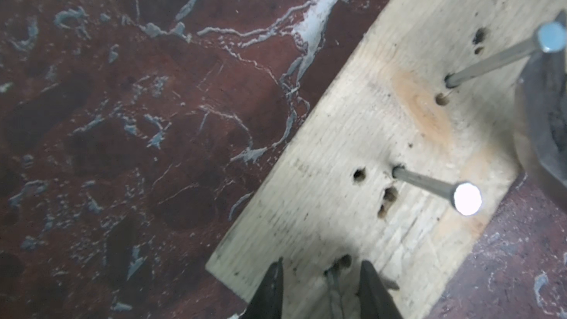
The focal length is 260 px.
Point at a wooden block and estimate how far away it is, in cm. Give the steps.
Location: (376, 123)
Endpoints: (347, 62), (513, 179)
Apparent size = sqrt((513 - 347)^2 + (179 - 62)^2) = 203 px
True size ≈ 7.9 cm
Distance = focal length * true size / apparent size = 260 * 7.9 / 203 = 10.1 cm
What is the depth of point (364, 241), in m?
0.100
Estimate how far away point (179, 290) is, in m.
0.135
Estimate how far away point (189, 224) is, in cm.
13.7
